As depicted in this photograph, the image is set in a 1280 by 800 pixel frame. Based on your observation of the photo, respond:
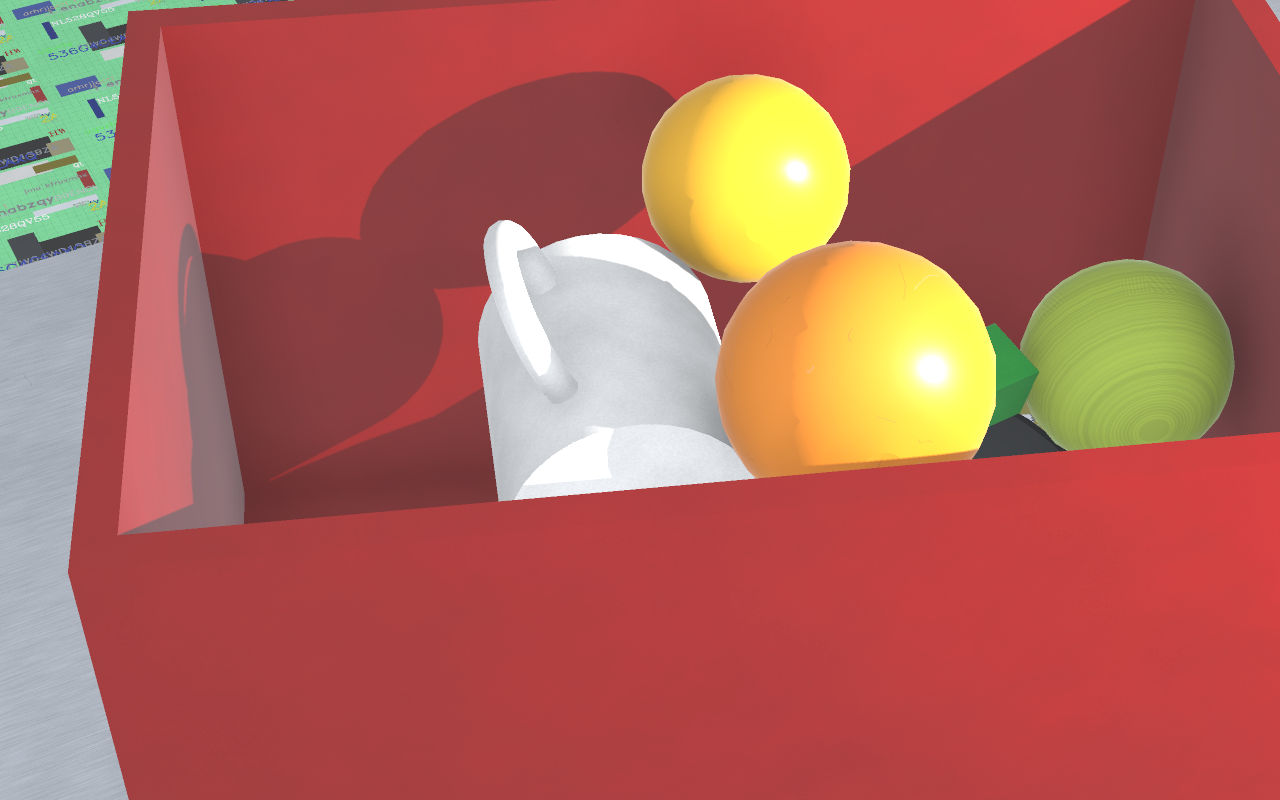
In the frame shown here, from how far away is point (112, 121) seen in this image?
259.9 cm

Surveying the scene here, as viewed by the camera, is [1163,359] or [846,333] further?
[1163,359]

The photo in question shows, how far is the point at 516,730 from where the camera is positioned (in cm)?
57.0

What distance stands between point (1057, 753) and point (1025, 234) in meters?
0.26

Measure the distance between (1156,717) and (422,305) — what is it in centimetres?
32.1

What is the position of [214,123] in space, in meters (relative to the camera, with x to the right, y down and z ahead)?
(-0.147, -0.095, 0.721)

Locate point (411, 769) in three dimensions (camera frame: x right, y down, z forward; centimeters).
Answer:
(-6.3, 10.2, 57.5)

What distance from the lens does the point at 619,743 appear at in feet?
1.90

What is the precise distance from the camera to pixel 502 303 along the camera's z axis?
2.011 ft

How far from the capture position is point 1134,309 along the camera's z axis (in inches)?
27.51

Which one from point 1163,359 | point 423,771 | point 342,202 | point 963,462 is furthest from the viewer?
point 342,202

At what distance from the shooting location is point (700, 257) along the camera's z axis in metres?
0.68

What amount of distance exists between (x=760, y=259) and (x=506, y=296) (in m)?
0.10

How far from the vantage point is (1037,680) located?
0.58 metres

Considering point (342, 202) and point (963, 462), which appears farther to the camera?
point (342, 202)

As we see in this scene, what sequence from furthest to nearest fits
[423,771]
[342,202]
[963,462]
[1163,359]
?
1. [342,202]
2. [1163,359]
3. [423,771]
4. [963,462]

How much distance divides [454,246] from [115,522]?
0.27 m

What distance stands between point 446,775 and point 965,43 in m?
0.33

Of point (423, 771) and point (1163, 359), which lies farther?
point (1163, 359)

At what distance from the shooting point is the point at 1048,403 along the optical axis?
71.5 cm

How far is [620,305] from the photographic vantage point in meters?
0.65

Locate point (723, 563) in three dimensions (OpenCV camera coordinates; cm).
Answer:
(2.1, 4.2, 53.6)

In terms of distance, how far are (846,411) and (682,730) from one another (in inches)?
3.92
